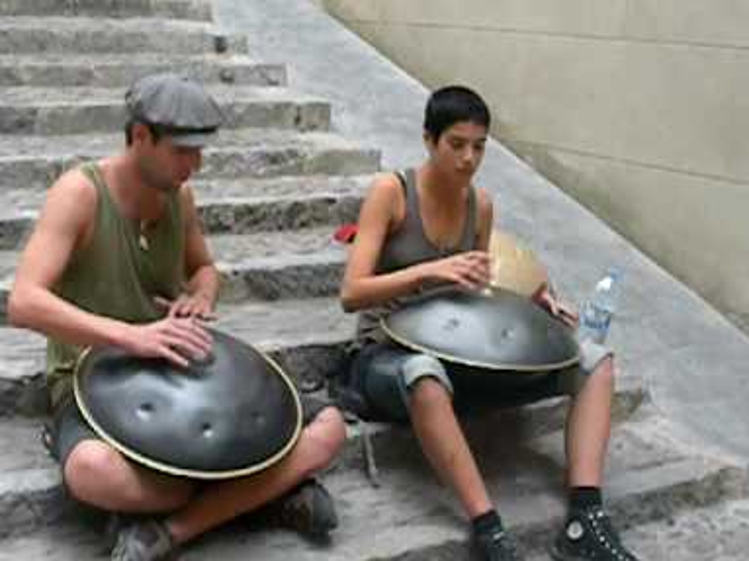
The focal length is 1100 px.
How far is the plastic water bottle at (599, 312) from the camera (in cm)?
385.4
